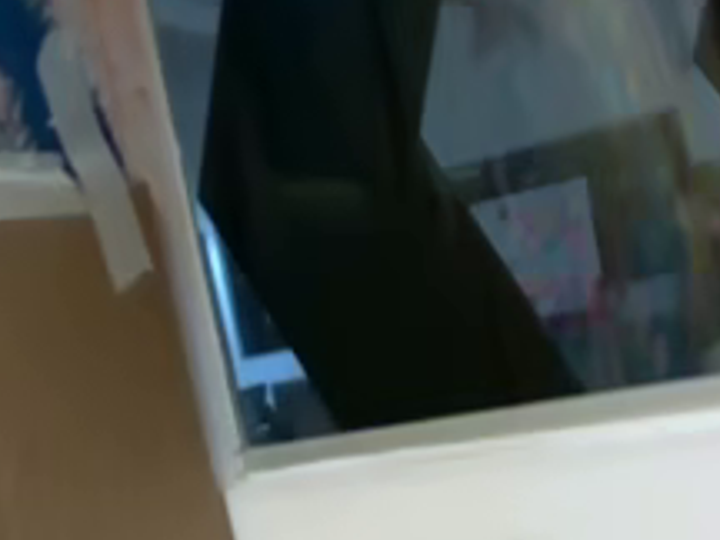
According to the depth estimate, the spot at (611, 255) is 729 millimeters from the camera.
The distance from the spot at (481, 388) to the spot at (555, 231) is 123 millimeters.
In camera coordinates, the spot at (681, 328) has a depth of 710 millimeters.
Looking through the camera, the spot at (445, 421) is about 774 millimeters away.
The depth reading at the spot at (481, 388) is 773 millimeters.
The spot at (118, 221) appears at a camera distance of 785 millimeters.
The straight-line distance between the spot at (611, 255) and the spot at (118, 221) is 346 millimeters.
